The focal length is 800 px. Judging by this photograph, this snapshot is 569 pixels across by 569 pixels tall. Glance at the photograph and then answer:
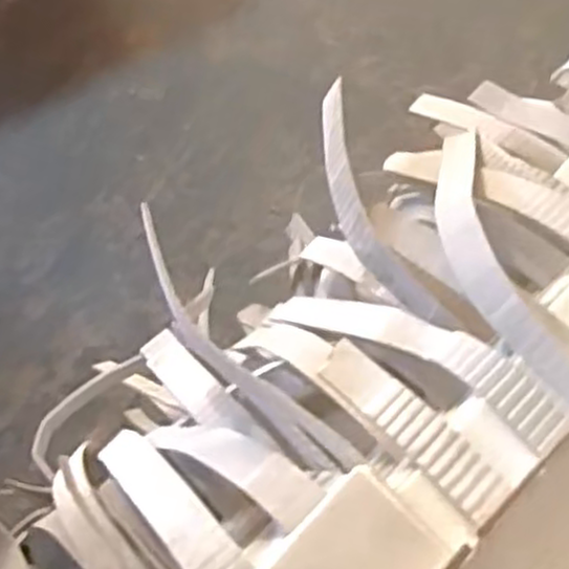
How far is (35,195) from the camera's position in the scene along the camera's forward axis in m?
1.376

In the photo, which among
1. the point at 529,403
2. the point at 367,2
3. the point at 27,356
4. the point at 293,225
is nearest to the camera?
the point at 529,403

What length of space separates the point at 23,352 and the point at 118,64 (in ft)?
1.858

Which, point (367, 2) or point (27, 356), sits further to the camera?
point (367, 2)

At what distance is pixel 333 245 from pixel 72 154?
692 millimetres

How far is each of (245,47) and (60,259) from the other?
1.782 feet

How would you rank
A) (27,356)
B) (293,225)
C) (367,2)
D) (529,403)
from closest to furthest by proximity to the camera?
(529,403)
(293,225)
(27,356)
(367,2)

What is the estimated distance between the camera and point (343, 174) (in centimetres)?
74.2

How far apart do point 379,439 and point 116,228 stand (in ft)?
2.653

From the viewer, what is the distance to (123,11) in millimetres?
1562

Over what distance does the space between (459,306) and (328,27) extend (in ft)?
3.417

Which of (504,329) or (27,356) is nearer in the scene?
(504,329)

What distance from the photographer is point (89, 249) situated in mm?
1346

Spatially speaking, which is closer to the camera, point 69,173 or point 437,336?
point 437,336

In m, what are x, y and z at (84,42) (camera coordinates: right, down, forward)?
(-0.387, -0.470, 1.512)

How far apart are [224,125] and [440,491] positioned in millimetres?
970

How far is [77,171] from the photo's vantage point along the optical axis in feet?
4.558

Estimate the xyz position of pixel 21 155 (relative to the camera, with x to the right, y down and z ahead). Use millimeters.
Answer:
(-464, -230, 1397)

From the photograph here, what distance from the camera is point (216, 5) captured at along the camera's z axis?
1589mm

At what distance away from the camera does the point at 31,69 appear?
4.848ft

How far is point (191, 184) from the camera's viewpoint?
4.665ft

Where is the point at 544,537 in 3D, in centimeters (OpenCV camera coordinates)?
(15.0, 14.4, 47.8)

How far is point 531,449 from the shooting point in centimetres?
58.0
